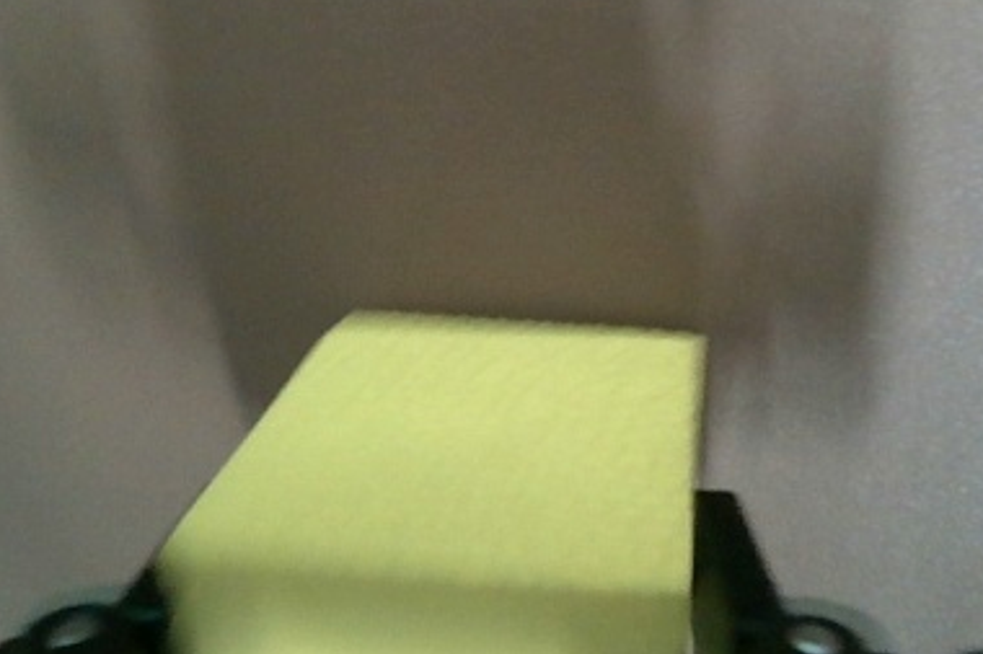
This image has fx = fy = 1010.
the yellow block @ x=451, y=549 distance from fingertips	1.9 inches
